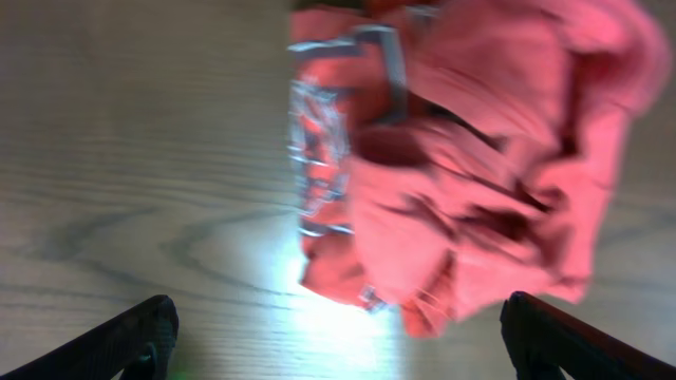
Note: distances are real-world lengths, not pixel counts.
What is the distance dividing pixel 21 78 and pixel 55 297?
0.17 metres

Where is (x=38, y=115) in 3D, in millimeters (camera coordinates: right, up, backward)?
(-215, 53, -241)

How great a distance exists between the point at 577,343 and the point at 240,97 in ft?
0.75

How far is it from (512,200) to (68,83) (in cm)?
29.8

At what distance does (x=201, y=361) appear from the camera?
29.5 cm

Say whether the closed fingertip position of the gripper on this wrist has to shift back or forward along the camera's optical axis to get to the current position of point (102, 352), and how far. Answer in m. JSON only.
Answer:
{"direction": "back", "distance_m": 0.030}

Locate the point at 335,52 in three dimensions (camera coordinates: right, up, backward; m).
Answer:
(-0.003, 0.078, -0.193)

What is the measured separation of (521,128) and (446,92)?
1.68 inches

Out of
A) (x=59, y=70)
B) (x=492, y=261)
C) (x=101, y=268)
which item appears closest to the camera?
(x=492, y=261)

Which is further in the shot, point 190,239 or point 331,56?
point 190,239

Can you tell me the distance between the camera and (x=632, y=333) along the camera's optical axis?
29.5cm

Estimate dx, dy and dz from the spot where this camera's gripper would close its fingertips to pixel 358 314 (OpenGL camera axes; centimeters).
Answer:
(1.6, -6.9, -19.1)

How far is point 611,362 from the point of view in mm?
61

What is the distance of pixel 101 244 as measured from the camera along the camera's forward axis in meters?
0.27

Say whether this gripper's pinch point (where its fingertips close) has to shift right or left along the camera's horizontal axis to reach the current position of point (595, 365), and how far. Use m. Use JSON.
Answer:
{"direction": "right", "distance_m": 0.048}

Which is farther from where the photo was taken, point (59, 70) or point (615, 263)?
point (615, 263)

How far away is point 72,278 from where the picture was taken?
0.897 ft

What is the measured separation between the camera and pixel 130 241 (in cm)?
26.6

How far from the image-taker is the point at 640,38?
16.8 cm

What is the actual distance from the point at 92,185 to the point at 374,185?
0.22 metres

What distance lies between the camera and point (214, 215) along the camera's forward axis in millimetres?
262

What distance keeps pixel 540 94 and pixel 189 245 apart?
0.841ft

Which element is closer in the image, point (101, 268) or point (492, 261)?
point (492, 261)

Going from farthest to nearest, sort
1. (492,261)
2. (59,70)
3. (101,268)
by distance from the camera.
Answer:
1. (101,268)
2. (59,70)
3. (492,261)

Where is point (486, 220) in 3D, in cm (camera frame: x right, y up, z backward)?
(8.1, -1.6, -19.0)

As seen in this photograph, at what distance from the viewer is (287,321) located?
28.7cm

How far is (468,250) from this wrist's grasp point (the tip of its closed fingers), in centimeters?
11.3
